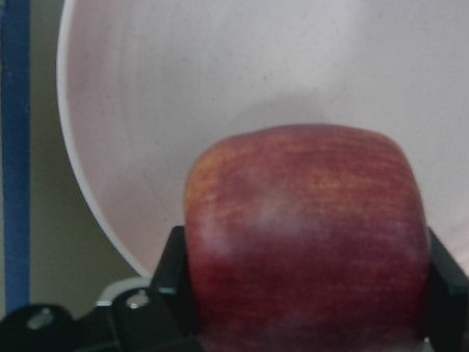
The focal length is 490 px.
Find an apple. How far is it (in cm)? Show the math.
Pixel: (307, 237)
Opposite edges: (188, 260), (428, 246)
Apparent span = sqrt((428 - 188)^2 + (260 - 246)^2) = 240 px
Actual span: about 5.7 cm
Distance = focal length * actual span / apparent span = 490 * 5.7 / 240 = 11.6 cm
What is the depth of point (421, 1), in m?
0.163
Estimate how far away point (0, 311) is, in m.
0.201
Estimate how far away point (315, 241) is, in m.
0.107
